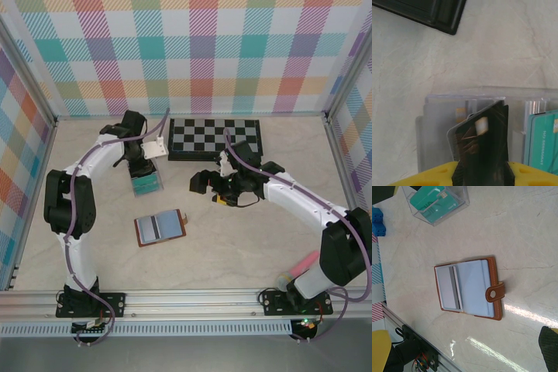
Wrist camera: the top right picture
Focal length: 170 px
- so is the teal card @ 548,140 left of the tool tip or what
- No.
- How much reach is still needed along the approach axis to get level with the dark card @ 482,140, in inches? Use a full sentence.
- The dark card @ 482,140 lies ahead of the gripper tips, along the gripper axis, by 1.2 inches.
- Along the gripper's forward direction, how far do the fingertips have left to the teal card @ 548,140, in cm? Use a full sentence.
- The forward distance from the fingertips along the approach axis to the teal card @ 548,140 is 3.7 centimeters.
